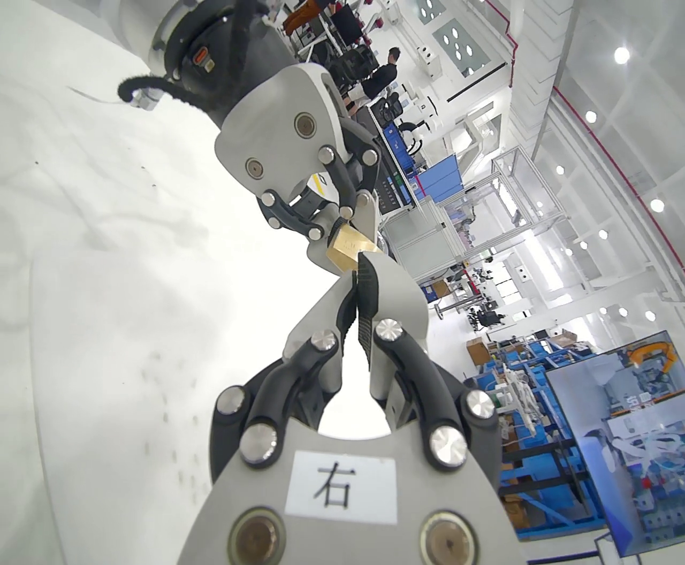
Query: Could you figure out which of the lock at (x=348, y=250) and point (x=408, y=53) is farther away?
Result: The more distant is point (x=408, y=53).
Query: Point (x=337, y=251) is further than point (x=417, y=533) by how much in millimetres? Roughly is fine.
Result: About 96 mm.
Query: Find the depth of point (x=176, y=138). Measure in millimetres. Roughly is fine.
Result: Looks like 330 mm.
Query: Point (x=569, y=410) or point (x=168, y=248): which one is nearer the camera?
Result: The closer one is point (x=168, y=248).
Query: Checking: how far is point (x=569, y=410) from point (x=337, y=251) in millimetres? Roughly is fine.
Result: Somewhere around 2220 mm.
